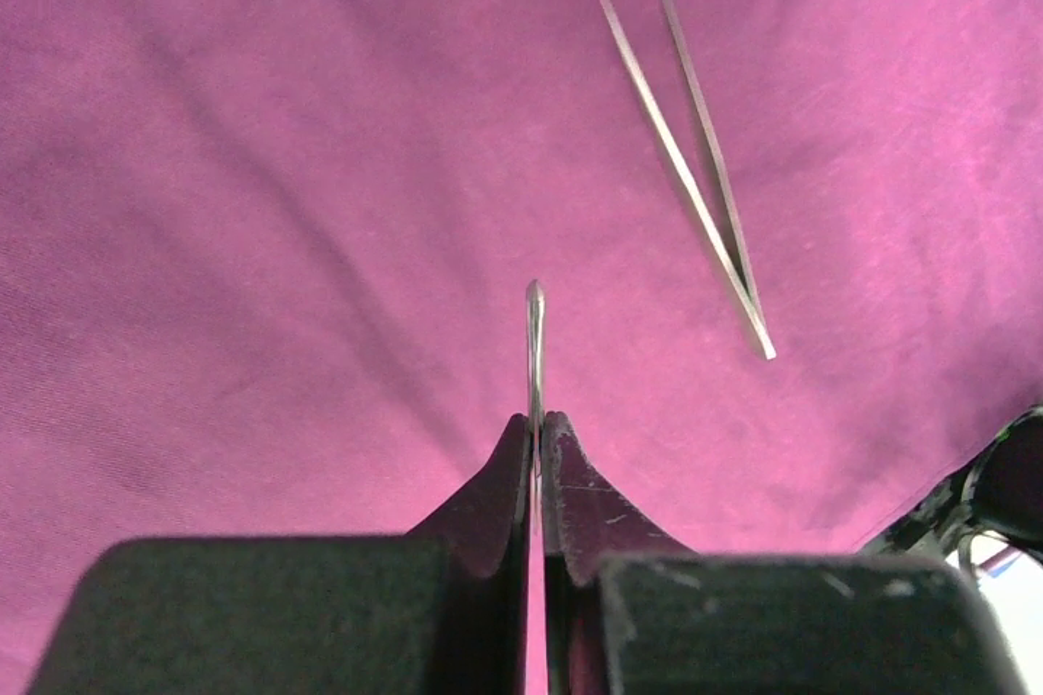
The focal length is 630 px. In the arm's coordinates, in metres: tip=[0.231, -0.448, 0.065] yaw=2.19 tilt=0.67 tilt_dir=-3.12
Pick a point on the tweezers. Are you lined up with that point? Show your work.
Tweezers: at (722, 230)
Where the gripper would land if it went straight down: (477, 366)
Offset right in the image ≈ 0.084 m
Offset up in the image ≈ 0.036 m
Image right, in the arm's axes = (cos(yaw), sin(yaw)) = (cos(2.19), sin(2.19)) = (-0.580, 0.814)
Image up, in the arm's axes = (-sin(yaw), cos(yaw)) = (-0.814, -0.580)
Move = offset right × image right + offset up × image up = 0.084 × (-0.580, 0.814) + 0.036 × (-0.814, -0.580) = (-0.078, 0.047) m
Target = tip + move = (0.231, -0.448) + (-0.078, 0.047) = (0.153, -0.401) m
Length of the move = √((-0.078)² + 0.047²) = 0.091 m
Lined up (within 0.02 m)? 0.091 ≥ 0.02, so no
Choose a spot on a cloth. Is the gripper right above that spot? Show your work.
Cloth: at (253, 192)
Where the gripper would land if it went straight down: (477, 366)
Offset right in the image ≈ -0.055 m
Offset up in the image ≈ 0.052 m
Image right, in the arm's axes = (cos(yaw), sin(yaw)) = (cos(2.19), sin(2.19)) = (-0.580, 0.814)
Image up, in the arm's axes = (-sin(yaw), cos(yaw)) = (-0.814, -0.580)
Move = offset right × image right + offset up × image up = -0.055 × (-0.580, 0.814) + 0.052 × (-0.814, -0.580) = (-0.010, -0.075) m
Target = tip + move = (0.231, -0.448) + (-0.010, -0.075) = (0.221, -0.523) m
Length of the move = √((-0.010)² + (-0.075)²) = 0.076 m
Lined up (within 0.02 m)? 0.076 ≥ 0.02, so no
